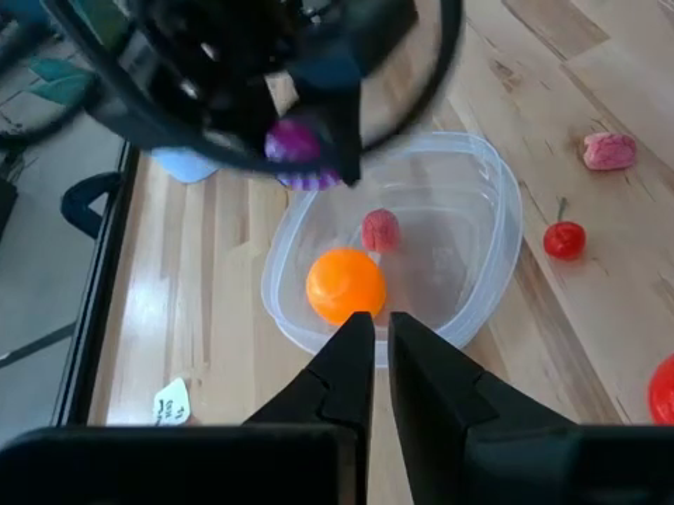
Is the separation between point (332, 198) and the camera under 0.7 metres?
yep

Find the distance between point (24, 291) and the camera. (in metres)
Approximately 2.532 metres.

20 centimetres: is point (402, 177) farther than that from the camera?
yep

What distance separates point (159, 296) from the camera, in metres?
Its depth is about 0.448 metres.

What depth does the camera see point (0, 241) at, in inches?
Roughly 121.2 inches.

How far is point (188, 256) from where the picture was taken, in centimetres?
It's about 46.2 centimetres away.

